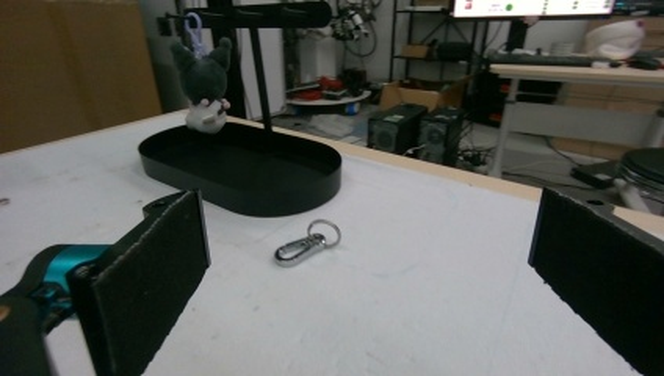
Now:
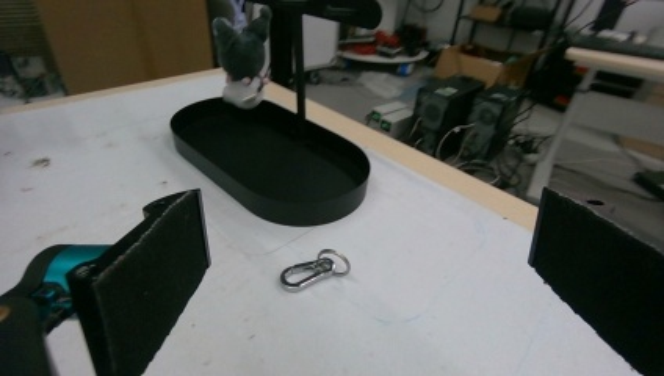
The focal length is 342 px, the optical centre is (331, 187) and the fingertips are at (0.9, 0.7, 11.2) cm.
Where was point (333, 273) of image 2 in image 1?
[325, 246]
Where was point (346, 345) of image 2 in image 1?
[351, 298]
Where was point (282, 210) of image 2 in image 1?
[265, 203]
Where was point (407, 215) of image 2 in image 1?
[384, 194]
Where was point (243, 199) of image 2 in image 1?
[224, 203]
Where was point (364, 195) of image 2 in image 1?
[339, 185]
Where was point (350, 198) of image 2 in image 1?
[327, 185]
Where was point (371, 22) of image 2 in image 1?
[322, 22]
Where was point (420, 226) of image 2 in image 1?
[397, 200]
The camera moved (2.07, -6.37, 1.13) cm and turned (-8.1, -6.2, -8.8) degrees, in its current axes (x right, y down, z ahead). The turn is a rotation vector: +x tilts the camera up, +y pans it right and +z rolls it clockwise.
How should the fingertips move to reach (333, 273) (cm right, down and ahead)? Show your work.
In image 1: (325, 246)
Lens distortion: small
With the camera's turn undone = (325, 246) rotated by (8.1, 6.2, 8.8) degrees = (357, 199)
Parallax in y = 199 − 273 = -74 px
Pixels from centre = 199 − 187 = 12 px
Depth = (focal length × move down − pixels from centre × move ahead) / parallax = (342 × (-6.37) − 12 × 1.13) / (-74) = (-2178.54 − 13.56) / (-74) = -2192.1 / (-74) = 29.6 cm
Right of the camera = (x − centre x) × depth / focal length = (333 − 331) × 29.6 / 342 = 0.2 cm
Down from the camera = (y − centre y) × depth / focal length = (273 − 187) × 29.6 / 342 = 7.4 cm
Offset = (right, down, depth) − fingertips = (0.2, 7.4, 29.6) − (0.9, 0.7, 11.2) = (-0.7, 6.7, 18.4) cm
Is that point where the fingertips would close? no
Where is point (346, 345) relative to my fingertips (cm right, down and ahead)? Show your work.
In image 1: (351, 298)
Lens distortion: small
With the camera's turn undone = (351, 298) rotated by (8.1, 6.2, 8.8) degrees = (374, 252)
Parallax in y = 252 − 345 = -93 px
Pixels from centre = 252 − 187 = 65 px
Depth = (focal length × move down − pixels from centre × move ahead) / parallax = (342 × (-6.37) − 65 × 1.13) / (-93) = (-2178.54 − 73.45) / (-93) = -2251.99 / (-93) = 24.2 cm
Right of the camera = (x − centre x) × depth / focal length = (346 − 331) × 24.2 / 342 = 1.1 cm
Down from the camera = (y − centre y) × depth / focal length = (345 − 187) × 24.2 / 342 = 11.2 cm
Offset = (right, down, depth) − fingertips = (1.1, 11.2, 24.2) − (0.9, 0.7, 11.2) = (0.2, 10.5, 13.0) cm
Is that point where the fingertips would close? no
